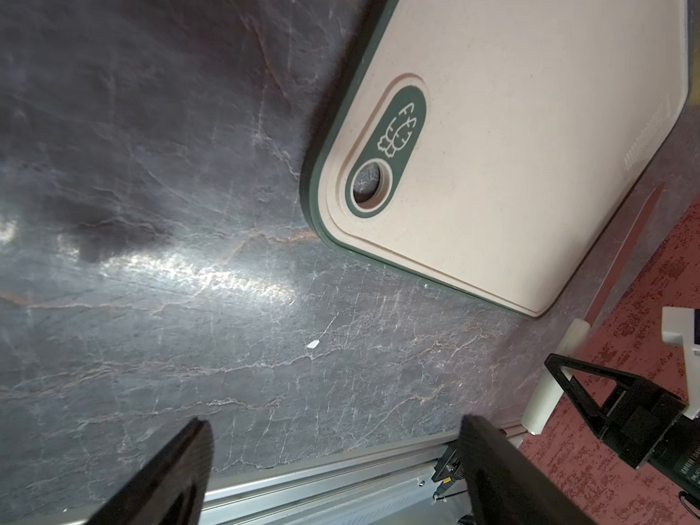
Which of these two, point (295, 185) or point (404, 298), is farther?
point (404, 298)

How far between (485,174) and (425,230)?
0.057 metres

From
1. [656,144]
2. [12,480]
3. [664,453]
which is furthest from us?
[656,144]

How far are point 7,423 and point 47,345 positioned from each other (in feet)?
0.129

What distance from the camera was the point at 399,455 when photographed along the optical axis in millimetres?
372

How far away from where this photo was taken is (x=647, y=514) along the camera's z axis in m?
0.593

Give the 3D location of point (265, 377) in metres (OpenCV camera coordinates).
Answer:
(-0.054, 0.069, 0.194)

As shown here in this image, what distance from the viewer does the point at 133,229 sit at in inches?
4.63

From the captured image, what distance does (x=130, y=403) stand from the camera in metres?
0.150

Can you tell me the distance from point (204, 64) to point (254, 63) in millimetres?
18

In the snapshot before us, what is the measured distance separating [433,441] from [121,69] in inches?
18.40

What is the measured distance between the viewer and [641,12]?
231mm

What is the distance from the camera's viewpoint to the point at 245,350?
6.88 inches

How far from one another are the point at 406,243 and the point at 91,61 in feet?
0.545

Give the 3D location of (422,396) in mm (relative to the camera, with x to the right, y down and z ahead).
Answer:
(77, 135, 334)

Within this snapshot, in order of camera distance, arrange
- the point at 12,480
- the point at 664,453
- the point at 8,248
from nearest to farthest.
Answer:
1. the point at 8,248
2. the point at 12,480
3. the point at 664,453

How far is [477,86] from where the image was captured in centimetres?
17.4

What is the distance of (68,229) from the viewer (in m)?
0.106

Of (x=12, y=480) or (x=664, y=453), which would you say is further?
(x=664, y=453)

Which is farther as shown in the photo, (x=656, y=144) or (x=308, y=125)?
(x=656, y=144)

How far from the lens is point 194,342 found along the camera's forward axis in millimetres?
155

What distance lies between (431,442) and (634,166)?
39.2cm

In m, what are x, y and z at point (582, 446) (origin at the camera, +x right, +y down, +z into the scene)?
(0.493, 0.366, 0.674)
